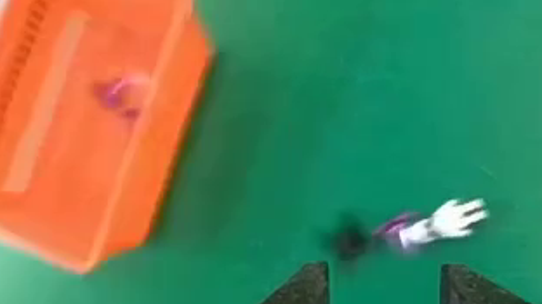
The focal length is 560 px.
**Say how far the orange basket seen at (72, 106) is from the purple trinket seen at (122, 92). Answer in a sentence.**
I get 0.036 m.

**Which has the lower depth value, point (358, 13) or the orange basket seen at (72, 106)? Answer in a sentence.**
The nearer one is point (358, 13).

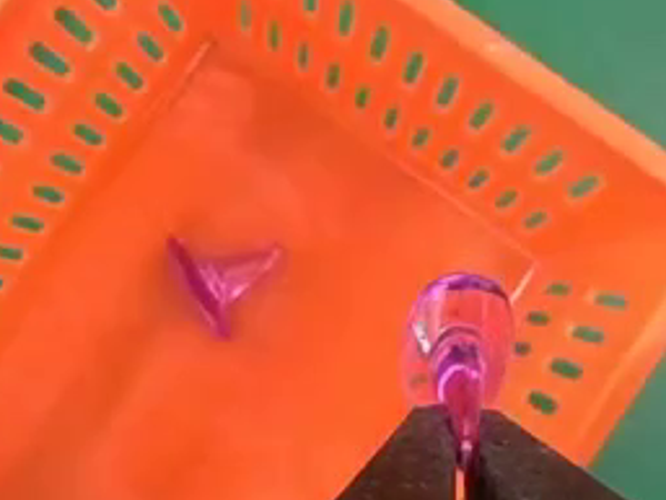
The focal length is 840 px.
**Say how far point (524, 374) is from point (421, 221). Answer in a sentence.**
I get 0.041 m.

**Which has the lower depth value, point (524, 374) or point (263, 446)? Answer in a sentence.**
The nearer one is point (524, 374).

